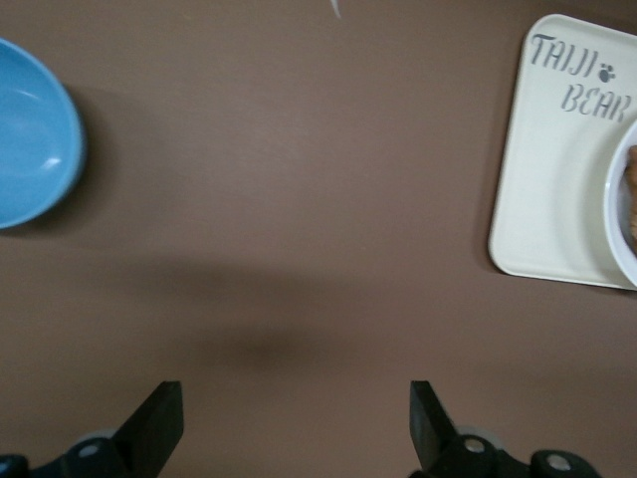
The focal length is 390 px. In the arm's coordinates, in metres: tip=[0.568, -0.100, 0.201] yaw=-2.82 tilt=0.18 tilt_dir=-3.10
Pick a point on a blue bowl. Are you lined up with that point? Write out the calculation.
Blue bowl: at (41, 124)
Going straight down, the gripper lands at: (274, 281)
Offset right in the image ≈ -0.181 m
Offset up in the image ≈ 0.141 m
Image right, in the arm's axes = (cos(yaw), sin(yaw)) = (cos(-2.82), sin(-2.82)) = (-0.949, -0.316)
Image up, in the arm's axes = (-sin(yaw), cos(yaw)) = (0.316, -0.949)
Move = offset right × image right + offset up × image up = -0.181 × (-0.949, -0.316) + 0.141 × (0.316, -0.949) = (0.216, -0.077) m
Target = tip + move = (0.568, -0.100) + (0.216, -0.077) = (0.784, -0.177) m
Length of the move = √(0.216² + (-0.077)²) = 0.229 m
Lined up (within 0.02 m)? 0.229 ≥ 0.02, so no
